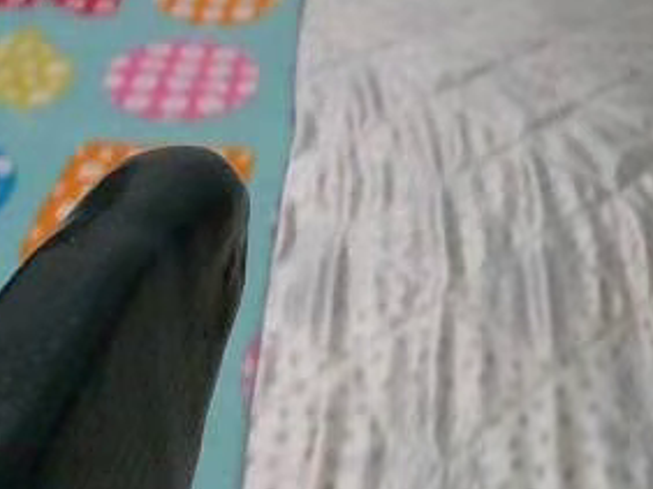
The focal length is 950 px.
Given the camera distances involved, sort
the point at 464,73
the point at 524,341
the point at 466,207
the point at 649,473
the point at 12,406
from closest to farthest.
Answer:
1. the point at 12,406
2. the point at 649,473
3. the point at 524,341
4. the point at 466,207
5. the point at 464,73

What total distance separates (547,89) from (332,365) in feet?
1.228

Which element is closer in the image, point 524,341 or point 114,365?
point 114,365

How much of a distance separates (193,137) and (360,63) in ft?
0.593

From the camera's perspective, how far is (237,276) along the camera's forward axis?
10.3 cm

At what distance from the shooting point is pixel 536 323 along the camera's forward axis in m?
0.602

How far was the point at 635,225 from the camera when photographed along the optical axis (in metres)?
0.677

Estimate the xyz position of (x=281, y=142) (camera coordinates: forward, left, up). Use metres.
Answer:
(0.752, 0.034, 0.079)

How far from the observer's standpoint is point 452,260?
0.648 metres

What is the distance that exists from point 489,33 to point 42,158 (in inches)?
16.71

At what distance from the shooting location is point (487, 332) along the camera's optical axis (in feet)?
1.959

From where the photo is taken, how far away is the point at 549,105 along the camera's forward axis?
2.631 ft

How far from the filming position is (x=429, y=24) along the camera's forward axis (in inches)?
35.78

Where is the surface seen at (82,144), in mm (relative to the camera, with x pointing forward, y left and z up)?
(745, 180, 76)

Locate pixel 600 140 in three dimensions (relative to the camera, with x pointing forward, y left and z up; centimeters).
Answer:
(76.2, -22.8, 8.5)

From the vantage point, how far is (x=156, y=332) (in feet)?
0.260

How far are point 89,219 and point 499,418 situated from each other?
0.485m

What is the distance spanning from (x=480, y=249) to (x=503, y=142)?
0.446 ft

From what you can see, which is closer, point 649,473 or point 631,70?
point 649,473

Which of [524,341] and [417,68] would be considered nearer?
[524,341]

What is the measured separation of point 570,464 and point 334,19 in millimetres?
532

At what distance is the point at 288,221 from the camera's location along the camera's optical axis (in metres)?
0.680

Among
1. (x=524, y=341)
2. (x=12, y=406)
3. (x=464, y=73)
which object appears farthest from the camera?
(x=464, y=73)
